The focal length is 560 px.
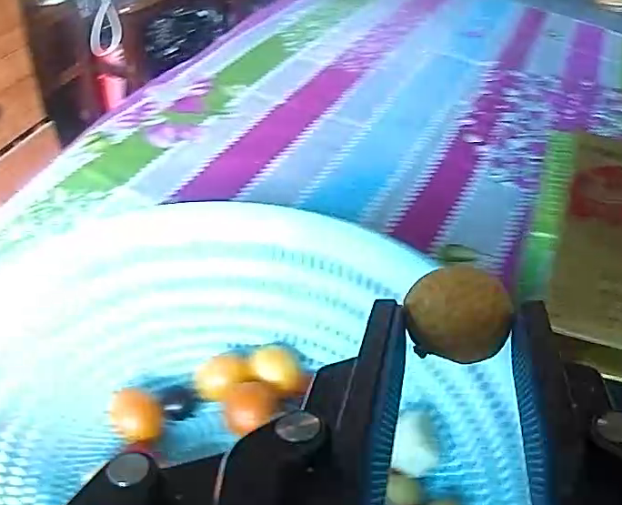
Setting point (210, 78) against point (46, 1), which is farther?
point (46, 1)

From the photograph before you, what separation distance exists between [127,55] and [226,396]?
112.3 cm

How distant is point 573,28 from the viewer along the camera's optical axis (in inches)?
34.17

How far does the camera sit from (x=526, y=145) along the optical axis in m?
0.604

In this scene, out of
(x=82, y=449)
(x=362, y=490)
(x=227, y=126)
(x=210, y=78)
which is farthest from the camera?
(x=210, y=78)

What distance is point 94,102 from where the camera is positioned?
1384 mm

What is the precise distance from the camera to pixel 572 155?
0.409 meters

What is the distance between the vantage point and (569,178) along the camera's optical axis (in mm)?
385

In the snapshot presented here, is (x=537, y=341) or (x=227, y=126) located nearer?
(x=537, y=341)

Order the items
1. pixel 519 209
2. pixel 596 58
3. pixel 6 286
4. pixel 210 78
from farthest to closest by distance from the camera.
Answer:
pixel 596 58 → pixel 210 78 → pixel 519 209 → pixel 6 286

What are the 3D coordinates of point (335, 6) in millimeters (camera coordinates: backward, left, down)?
(-882, -28, -412)

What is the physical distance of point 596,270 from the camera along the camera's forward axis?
0.313 meters

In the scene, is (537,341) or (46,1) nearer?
(537,341)

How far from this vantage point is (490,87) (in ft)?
2.285

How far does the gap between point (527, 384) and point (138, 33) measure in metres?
1.341

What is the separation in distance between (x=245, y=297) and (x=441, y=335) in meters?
0.277

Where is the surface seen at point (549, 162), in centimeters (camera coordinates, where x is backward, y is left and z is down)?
(-45.5, -20.9, -7.9)

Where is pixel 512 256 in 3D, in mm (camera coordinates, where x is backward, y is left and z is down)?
(-481, -181, 5)

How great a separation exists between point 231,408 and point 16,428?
0.145 metres

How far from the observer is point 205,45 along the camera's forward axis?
53.69 inches

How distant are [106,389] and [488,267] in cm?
33.0

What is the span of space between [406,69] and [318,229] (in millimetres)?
454

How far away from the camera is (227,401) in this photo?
345 mm
